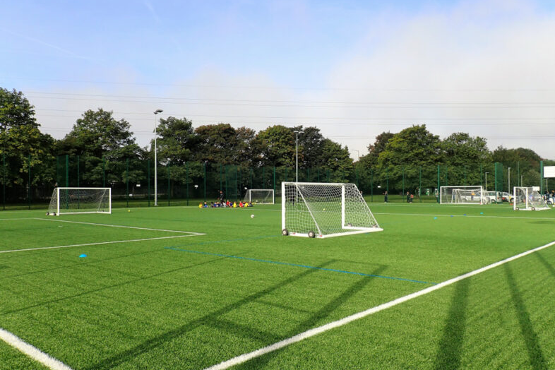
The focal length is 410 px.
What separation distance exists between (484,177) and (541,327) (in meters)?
60.8

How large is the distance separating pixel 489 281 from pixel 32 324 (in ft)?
19.9

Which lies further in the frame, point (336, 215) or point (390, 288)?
point (336, 215)

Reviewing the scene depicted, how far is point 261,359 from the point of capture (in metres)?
3.33

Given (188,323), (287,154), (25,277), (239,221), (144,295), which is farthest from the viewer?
(287,154)

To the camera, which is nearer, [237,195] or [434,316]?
[434,316]

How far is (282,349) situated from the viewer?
11.6 feet

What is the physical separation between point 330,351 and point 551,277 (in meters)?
4.90

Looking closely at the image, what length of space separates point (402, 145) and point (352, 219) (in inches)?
2267

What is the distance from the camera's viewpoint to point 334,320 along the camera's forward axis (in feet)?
14.2

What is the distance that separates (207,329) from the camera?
4.07 metres

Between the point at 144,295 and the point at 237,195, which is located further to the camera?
the point at 237,195

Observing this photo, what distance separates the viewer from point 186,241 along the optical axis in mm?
11534

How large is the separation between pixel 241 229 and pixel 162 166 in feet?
105

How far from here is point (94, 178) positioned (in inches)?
1482

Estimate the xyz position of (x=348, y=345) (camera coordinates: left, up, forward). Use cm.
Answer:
(-63, -142, 361)

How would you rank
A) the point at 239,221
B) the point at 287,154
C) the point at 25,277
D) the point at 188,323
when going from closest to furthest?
the point at 188,323, the point at 25,277, the point at 239,221, the point at 287,154

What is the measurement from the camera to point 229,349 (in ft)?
11.7

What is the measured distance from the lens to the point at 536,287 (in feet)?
18.8

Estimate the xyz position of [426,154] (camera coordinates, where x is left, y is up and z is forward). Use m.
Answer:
(-25.96, 5.21, 71.27)

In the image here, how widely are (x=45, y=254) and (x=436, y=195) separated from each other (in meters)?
49.8

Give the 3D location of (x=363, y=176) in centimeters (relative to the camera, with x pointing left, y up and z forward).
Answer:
(-1144, 117, 5478)

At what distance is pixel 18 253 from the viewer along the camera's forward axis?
9.10 m
